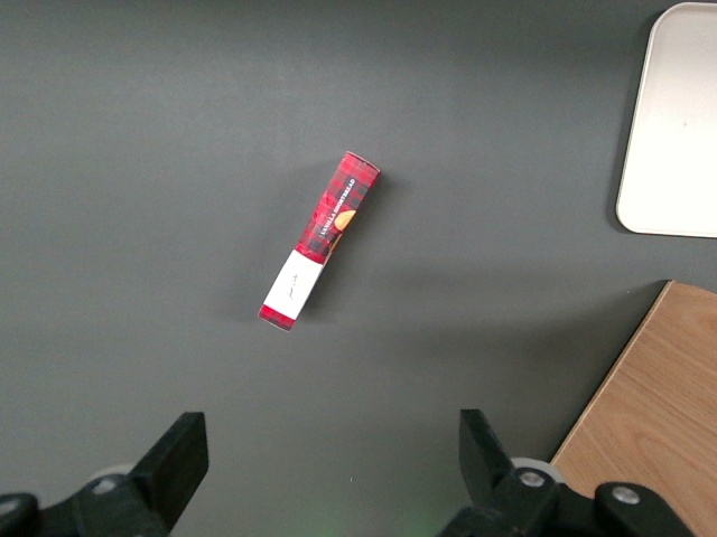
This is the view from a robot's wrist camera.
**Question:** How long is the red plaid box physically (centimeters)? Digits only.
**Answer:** 22

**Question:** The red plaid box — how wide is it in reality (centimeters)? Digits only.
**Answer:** 4

